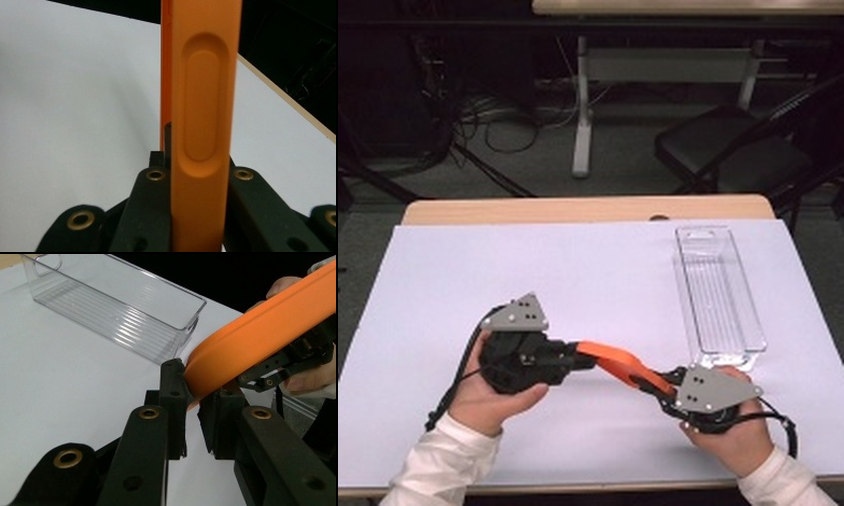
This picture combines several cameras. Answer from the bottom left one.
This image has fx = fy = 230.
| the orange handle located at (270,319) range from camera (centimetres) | 8.3 |
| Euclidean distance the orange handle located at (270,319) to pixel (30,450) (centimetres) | 24.7 |
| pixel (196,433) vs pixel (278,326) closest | pixel (278,326) |
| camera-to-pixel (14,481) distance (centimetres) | 21.4 |
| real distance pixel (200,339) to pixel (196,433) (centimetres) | 18.1 |
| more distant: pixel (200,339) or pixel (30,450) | pixel (200,339) |
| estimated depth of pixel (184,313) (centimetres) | 44.5 |
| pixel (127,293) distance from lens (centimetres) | 44.6 |
